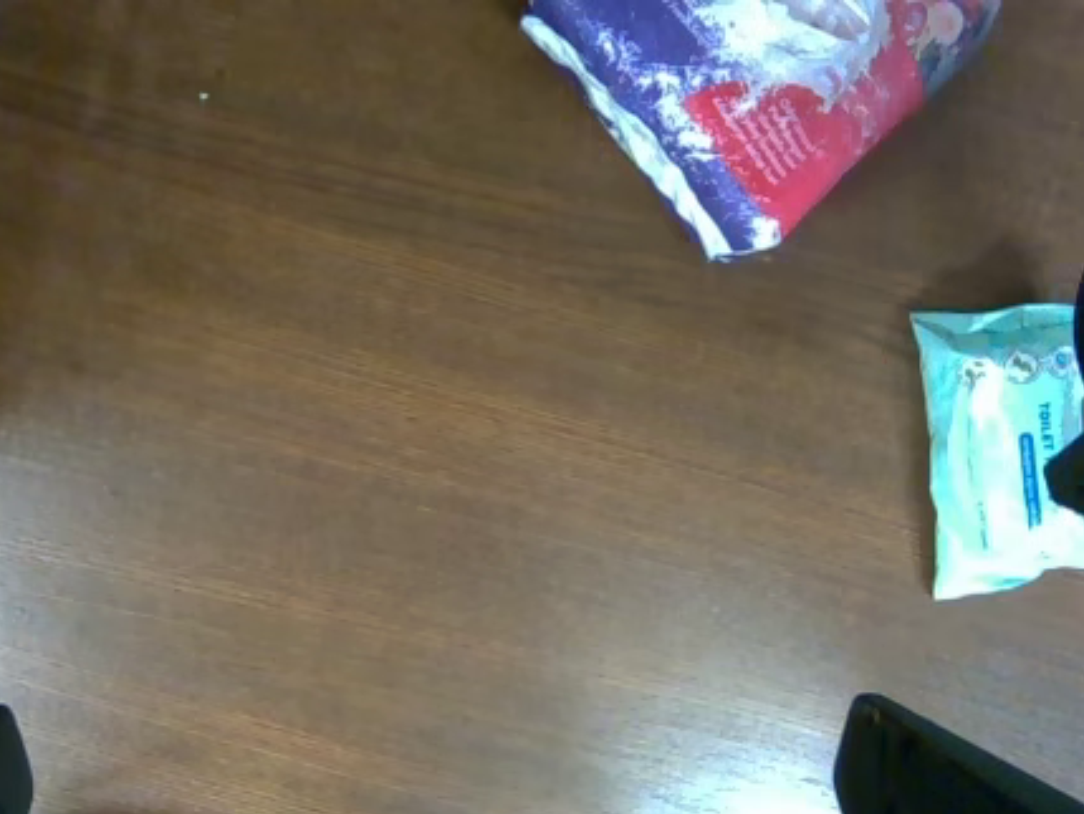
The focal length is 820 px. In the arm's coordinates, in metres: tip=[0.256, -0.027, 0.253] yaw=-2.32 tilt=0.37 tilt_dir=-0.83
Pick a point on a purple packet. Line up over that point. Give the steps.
Purple packet: at (769, 102)
Going straight down, the gripper lands at: (420, 483)
Offset right in the picture ≈ 0.123 m
Offset up in the picture ≈ 0.143 m
Picture right, in the arm's axes = (cos(yaw), sin(yaw)) = (cos(-2.32), sin(-2.32)) = (-0.681, -0.732)
Picture up, in the arm's axes = (-sin(yaw), cos(yaw)) = (0.732, -0.681)
Move = offset right × picture right + offset up × picture up = 0.123 × (-0.681, -0.732) + 0.143 × (0.732, -0.681) = (0.021, -0.187) m
Goal = tip + move = (0.256, -0.027) + (0.021, -0.187) = (0.277, -0.214) m
Length of the move = √(0.021² + (-0.187)²) = 0.188 m
Already lined up (within 0.02 m)? 0.188 ≥ 0.02, so no
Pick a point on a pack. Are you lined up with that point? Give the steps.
Pack: at (1006, 456)
Going straight down, the gripper lands at: (420, 483)
Offset right in the picture ≈ 0.241 m
Offset up in the picture ≈ 0.015 m
Picture right, in the arm's axes = (cos(yaw), sin(yaw)) = (cos(-2.32), sin(-2.32)) = (-0.681, -0.732)
Picture up, in the arm's axes = (-sin(yaw), cos(yaw)) = (0.732, -0.681)
Move = offset right × picture right + offset up × picture up = 0.241 × (-0.681, -0.732) + 0.015 × (0.732, -0.681) = (-0.153, -0.187) m
Goal = tip + move = (0.256, -0.027) + (-0.153, -0.187) = (0.103, -0.214) m
Length of the move = √((-0.153)² + (-0.187)²) = 0.242 m
Lined up (within 0.02 m)? 0.242 ≥ 0.02, so no
